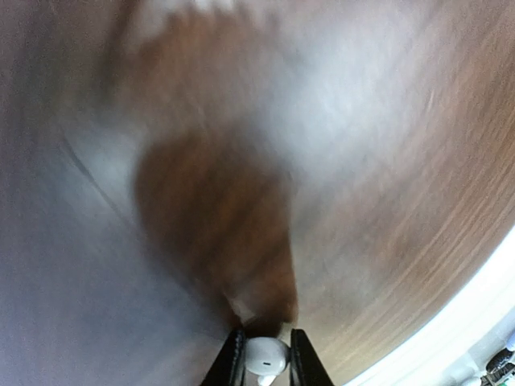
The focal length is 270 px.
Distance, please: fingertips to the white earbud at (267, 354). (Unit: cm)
1.2 cm
